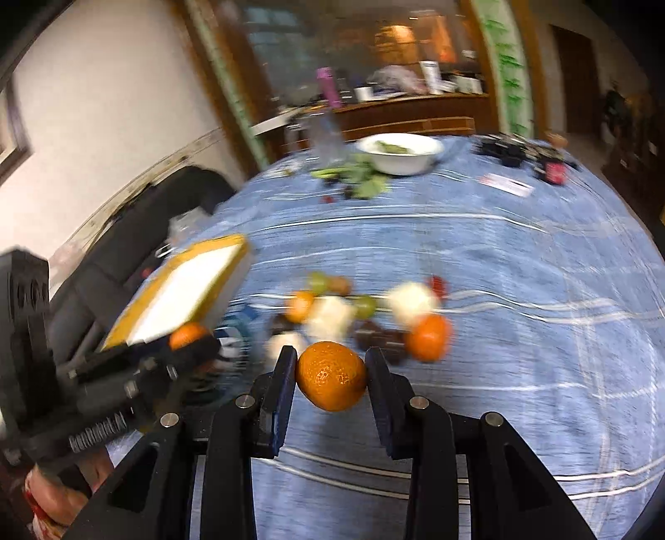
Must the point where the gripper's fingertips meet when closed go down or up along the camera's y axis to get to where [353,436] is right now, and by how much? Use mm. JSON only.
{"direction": "down", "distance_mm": 69}

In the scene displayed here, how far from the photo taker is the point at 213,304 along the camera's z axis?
0.913 ft

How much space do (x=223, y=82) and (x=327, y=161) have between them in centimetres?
135.1

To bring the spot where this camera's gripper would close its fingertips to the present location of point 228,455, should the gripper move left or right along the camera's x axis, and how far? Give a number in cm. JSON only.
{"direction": "left", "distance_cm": 2.7}

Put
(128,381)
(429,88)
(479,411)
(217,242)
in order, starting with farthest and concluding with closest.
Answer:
(429,88) > (217,242) > (479,411) > (128,381)

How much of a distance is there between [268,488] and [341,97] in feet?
4.456

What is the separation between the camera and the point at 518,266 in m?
0.196

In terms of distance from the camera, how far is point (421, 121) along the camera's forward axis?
0.878 m

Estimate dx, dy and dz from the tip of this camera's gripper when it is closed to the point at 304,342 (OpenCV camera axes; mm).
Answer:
(-23, 15, 103)

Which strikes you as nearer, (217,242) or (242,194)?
(217,242)

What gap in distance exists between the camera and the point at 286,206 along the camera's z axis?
45.9 centimetres

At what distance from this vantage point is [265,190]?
0.576 metres

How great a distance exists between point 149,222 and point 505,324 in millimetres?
1331

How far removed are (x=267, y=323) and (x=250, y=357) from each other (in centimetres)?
4.2

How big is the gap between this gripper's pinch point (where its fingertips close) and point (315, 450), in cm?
8.7

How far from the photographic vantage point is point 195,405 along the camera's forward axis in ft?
0.697

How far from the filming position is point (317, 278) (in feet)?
0.869

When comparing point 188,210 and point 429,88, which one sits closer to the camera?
point 429,88

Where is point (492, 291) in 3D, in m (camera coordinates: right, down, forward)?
(0.149, 0.005, 0.198)

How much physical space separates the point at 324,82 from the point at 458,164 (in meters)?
0.906

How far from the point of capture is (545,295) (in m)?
0.171

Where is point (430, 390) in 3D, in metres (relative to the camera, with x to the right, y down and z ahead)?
(0.074, 0.075, 0.163)

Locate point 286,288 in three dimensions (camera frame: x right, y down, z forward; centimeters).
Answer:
(-4.8, 0.2, 29.4)

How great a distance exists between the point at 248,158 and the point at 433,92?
1204 mm

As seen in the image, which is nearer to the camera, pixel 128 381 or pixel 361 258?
pixel 128 381

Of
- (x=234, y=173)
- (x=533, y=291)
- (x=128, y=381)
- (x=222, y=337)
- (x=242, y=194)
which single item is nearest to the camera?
(x=128, y=381)

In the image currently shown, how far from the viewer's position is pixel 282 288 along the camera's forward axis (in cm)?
29.7
